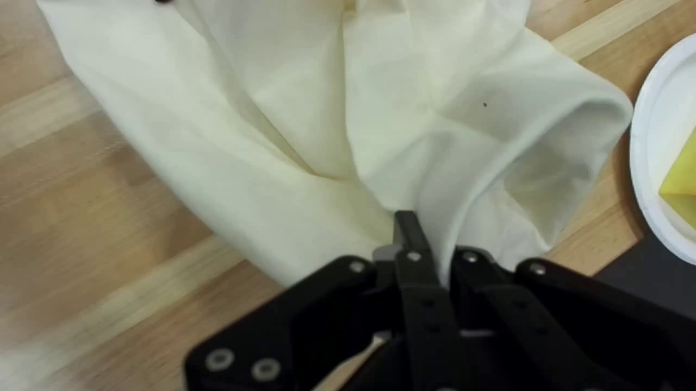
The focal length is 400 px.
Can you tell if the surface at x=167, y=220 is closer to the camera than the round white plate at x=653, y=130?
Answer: yes
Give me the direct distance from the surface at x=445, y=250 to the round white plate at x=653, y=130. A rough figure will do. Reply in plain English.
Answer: The distance is about 36 cm.
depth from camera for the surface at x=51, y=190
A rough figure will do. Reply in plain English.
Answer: Roughly 25 cm.
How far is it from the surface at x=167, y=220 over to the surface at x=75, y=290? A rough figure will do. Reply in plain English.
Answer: Looks like 7 cm.
